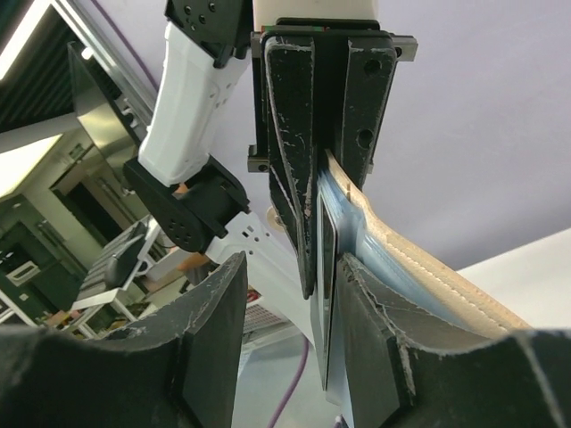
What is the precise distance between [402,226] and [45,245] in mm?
5150

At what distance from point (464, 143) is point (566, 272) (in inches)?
9.43

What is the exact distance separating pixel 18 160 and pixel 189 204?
4941mm

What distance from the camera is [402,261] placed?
0.378 ft

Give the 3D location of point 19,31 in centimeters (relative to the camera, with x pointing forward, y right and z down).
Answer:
(282.7, -192.9, -132.3)

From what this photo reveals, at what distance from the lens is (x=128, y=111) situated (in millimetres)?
749

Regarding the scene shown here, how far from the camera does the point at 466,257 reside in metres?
0.71

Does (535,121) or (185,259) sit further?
(185,259)

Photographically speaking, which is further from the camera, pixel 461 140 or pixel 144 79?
pixel 144 79

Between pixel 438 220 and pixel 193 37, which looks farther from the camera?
pixel 438 220

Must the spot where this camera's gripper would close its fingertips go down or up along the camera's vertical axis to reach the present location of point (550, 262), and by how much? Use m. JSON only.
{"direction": "down", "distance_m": 0.054}

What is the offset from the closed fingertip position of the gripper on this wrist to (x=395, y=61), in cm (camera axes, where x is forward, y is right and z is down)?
(2.1, 4.7, -8.5)

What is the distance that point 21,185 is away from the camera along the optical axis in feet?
15.55

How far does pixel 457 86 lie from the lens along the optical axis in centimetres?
58.2

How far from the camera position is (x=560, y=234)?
0.58 metres

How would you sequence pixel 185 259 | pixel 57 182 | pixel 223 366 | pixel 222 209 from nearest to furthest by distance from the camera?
pixel 223 366
pixel 222 209
pixel 185 259
pixel 57 182

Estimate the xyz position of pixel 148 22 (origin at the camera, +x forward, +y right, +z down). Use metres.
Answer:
(0.696, -0.246, -0.344)

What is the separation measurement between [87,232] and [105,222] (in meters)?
0.24

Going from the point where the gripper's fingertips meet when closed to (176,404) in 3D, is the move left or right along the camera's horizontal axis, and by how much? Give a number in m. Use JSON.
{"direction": "left", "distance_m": 0.020}

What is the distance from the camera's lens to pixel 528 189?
615 millimetres

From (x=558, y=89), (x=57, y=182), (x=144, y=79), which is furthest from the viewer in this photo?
(x=57, y=182)

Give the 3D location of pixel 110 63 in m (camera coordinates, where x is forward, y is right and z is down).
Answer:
(0.731, -0.329, -0.283)

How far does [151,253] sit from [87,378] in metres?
0.83

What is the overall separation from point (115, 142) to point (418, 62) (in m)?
0.54

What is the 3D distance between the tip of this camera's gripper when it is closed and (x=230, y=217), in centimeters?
30.2

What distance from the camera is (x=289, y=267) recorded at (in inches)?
17.65

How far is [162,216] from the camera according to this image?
1.414ft
